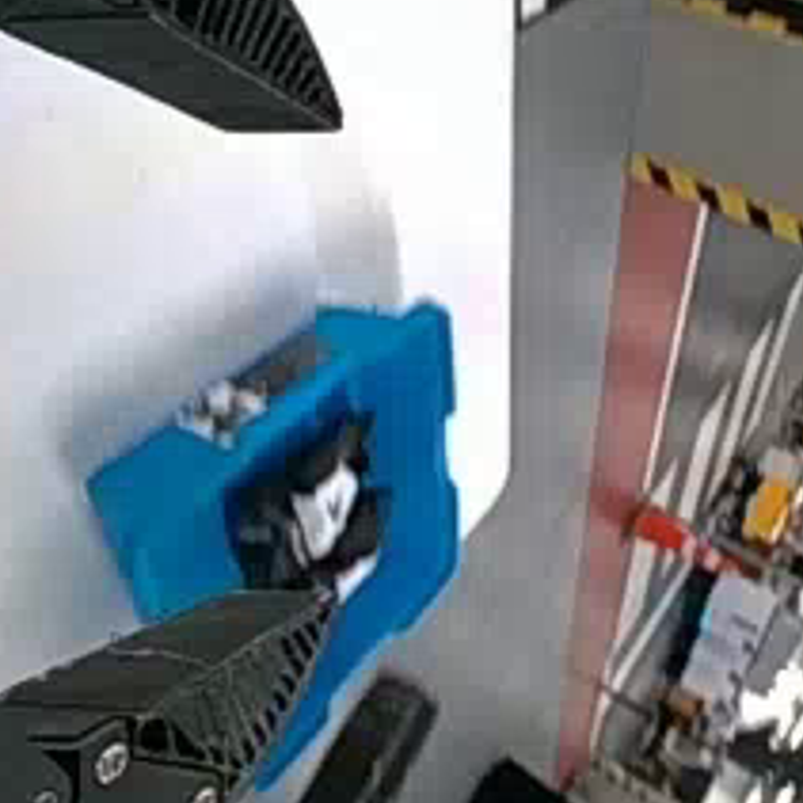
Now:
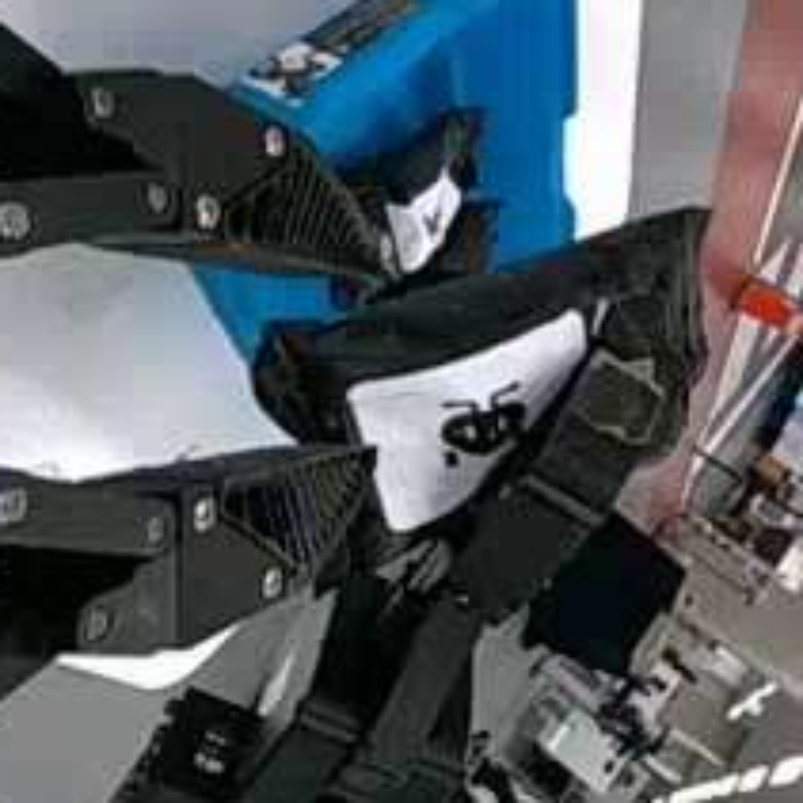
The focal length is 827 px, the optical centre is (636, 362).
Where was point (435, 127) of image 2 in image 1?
[332, 424]
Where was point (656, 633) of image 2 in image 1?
out of view
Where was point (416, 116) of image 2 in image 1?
[318, 429]
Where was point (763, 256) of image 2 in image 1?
[652, 482]
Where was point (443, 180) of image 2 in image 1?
[340, 471]
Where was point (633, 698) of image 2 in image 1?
out of view
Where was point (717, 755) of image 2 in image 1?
out of view
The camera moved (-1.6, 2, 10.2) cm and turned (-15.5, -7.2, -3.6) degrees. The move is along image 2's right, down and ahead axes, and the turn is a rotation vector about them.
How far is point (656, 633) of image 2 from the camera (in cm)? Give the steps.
Same point in image 1: out of view, so can't triangulate
Depth by eye ≈ 505.2 cm
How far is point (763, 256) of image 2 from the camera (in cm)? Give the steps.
Same point in image 1: (652, 482)
Lens distortion: small
Without the rotation = (652, 482) rotated by (15.5, 7.2, 3.6) degrees = (757, 261)
Disparity in x = 757 - 763 = -6 px, too small to triangulate
Depth by eye ≈ 520.6 cm
